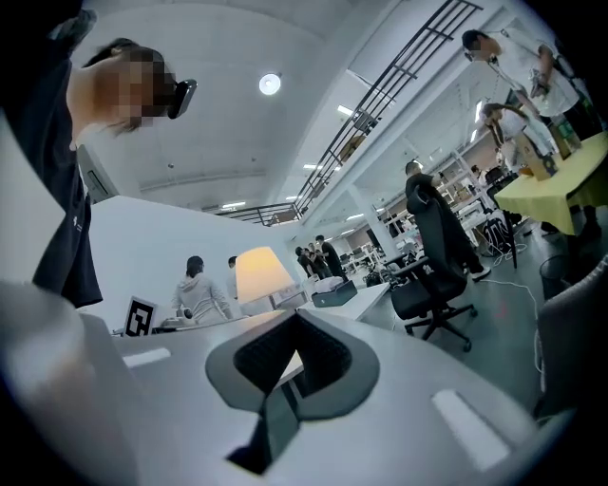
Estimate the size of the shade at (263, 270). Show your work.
Real span ≈ 15.6 cm
Opposite edges: (237, 280), (282, 264)
Span in the image = √((282 − 237)² + (280 − 264)²) = 48 px
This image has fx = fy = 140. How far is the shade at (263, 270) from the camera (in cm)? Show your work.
Depth = focal length × real span ÷ span in the image = 140 × 15.6 ÷ 48 = 45.5 cm
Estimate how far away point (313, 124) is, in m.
3.69
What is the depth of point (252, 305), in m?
1.61
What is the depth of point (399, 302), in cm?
88.9
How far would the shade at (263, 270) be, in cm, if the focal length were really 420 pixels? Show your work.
Depth = focal length × real span ÷ span in the image = 420 × 15.6 ÷ 48 = 136.5 cm
